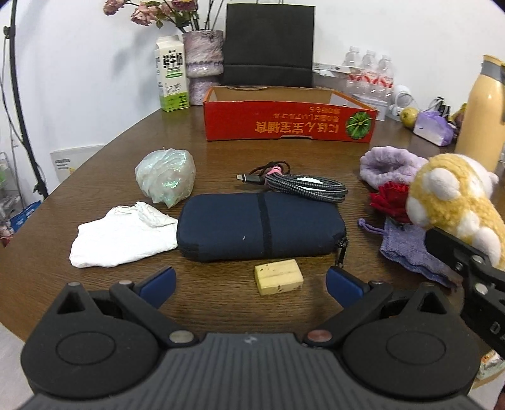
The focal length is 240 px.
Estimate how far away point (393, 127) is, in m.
0.57
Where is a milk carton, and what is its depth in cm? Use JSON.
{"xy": [170, 64], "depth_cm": 54.5}
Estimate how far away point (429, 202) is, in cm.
12.2
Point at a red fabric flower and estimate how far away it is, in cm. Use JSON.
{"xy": [390, 201], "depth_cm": 21.2}
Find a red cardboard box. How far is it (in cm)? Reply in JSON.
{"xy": [267, 113], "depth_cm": 37.4}
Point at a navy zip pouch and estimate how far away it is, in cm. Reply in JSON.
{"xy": [249, 225], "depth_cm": 17.9}
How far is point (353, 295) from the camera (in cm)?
10.1
